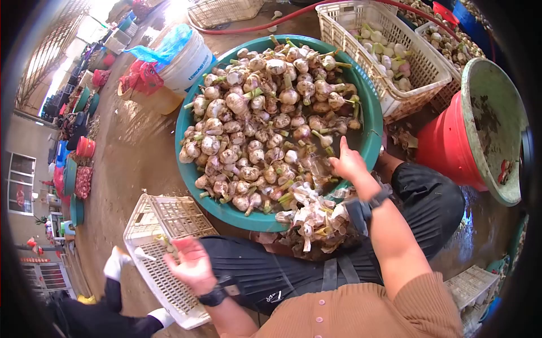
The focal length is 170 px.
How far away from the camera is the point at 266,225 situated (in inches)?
19.05

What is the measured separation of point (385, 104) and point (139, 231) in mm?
1194

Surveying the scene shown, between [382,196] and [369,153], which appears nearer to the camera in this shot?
[382,196]

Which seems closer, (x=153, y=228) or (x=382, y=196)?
(x=382, y=196)

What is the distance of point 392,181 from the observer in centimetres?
43.7

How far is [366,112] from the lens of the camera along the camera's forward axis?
472 mm

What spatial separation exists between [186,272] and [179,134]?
53.9cm

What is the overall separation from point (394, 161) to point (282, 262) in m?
0.46

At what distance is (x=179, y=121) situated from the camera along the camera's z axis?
2.067 ft

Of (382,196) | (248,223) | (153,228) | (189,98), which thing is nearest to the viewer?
(382,196)

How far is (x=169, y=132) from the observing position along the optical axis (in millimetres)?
1003

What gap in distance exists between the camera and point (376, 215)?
0.28 meters

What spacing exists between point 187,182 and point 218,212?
6.68 inches

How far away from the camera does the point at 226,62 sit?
26.13 inches

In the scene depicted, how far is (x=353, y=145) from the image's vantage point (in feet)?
1.68

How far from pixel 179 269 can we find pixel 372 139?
1.936ft

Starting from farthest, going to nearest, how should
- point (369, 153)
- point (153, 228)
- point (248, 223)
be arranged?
point (153, 228) → point (248, 223) → point (369, 153)

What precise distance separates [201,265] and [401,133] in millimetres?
863

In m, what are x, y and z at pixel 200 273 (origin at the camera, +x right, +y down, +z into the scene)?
(-0.135, 0.203, 0.282)

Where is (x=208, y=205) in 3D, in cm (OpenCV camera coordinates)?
(-19.8, 11.4, 54.2)

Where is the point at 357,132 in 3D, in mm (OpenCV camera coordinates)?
(290, -127, 504)

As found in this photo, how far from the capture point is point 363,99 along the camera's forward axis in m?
0.48

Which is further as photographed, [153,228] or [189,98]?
[153,228]
